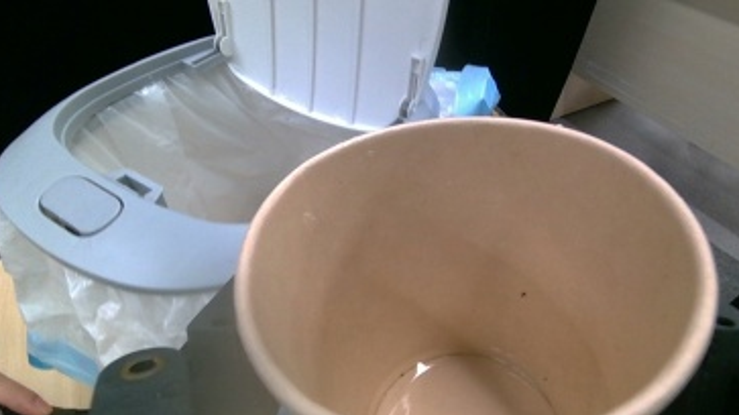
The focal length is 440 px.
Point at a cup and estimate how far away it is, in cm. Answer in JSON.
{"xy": [477, 281], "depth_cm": 12.8}
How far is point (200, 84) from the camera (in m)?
0.293
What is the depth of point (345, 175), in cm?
9.1
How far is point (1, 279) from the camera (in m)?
0.461
